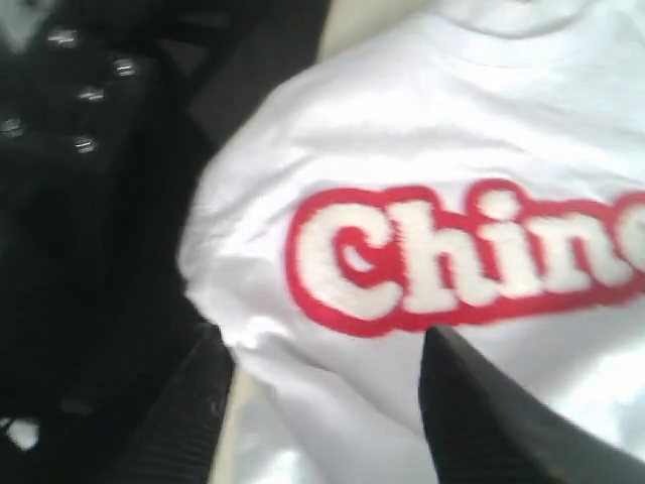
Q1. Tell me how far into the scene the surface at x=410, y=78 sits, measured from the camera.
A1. Its depth is about 319 millimetres.

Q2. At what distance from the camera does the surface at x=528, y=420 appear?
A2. Roughly 77 millimetres.

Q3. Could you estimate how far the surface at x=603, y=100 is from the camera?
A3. That's 324 millimetres.

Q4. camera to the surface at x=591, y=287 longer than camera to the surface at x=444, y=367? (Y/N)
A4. Y.

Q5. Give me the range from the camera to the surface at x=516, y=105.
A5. Depth: 317 millimetres.

